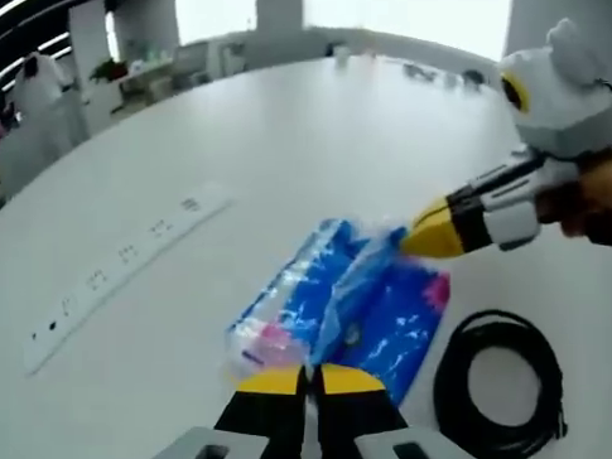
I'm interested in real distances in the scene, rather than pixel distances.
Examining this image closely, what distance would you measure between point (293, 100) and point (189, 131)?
232 mm

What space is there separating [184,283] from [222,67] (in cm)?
278.8

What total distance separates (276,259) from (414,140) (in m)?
0.310

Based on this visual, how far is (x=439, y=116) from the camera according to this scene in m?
0.495

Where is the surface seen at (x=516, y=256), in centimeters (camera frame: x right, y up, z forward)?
(21.6, -2.3, 21.1)

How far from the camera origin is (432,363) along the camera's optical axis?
14.6 centimetres

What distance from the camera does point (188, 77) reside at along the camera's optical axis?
6.989ft

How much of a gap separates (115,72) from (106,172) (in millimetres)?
2920

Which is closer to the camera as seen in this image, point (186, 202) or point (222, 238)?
point (222, 238)

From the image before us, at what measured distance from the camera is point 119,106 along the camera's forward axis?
3223 millimetres

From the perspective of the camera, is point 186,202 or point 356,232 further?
point 186,202

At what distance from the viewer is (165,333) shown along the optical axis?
0.164 meters

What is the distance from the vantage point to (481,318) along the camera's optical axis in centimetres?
16.6

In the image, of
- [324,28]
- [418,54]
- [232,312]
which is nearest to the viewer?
[232,312]

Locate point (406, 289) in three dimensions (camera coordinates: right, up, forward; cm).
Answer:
(6.9, -4.0, 17.0)

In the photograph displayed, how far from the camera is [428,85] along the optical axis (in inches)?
30.04

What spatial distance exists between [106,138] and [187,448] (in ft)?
2.305

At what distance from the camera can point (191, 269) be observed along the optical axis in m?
0.207

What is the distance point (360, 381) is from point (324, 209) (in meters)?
0.187

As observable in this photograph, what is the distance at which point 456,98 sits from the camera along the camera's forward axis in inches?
26.09

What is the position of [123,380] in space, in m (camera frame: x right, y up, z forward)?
(-0.129, -0.103, 0.133)

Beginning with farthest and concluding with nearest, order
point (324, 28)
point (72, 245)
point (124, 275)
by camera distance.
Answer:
point (324, 28) → point (72, 245) → point (124, 275)

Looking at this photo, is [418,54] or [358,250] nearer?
[358,250]
